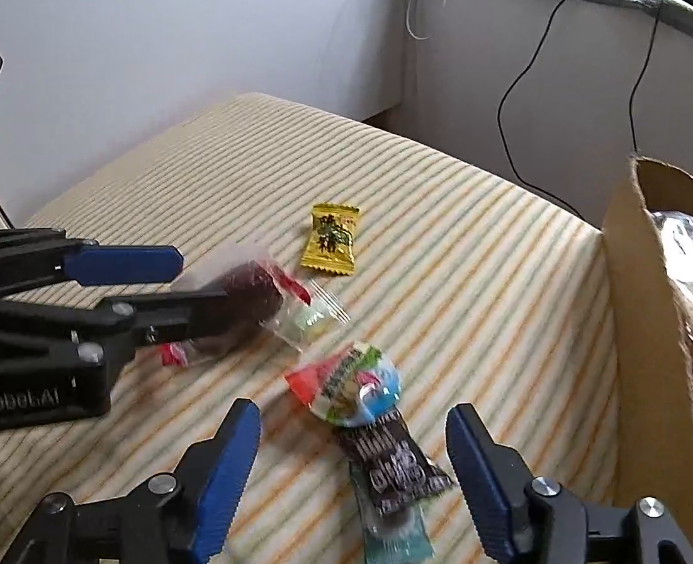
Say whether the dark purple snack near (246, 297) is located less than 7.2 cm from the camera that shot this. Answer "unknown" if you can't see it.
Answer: no
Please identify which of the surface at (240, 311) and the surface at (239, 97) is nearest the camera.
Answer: the surface at (240, 311)
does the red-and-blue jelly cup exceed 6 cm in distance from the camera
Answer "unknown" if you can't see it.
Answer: yes
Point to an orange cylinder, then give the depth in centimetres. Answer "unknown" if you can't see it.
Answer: unknown
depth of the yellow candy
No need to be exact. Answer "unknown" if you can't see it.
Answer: 21 cm
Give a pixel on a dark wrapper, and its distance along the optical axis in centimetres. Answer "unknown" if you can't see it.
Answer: (391, 467), 12 cm
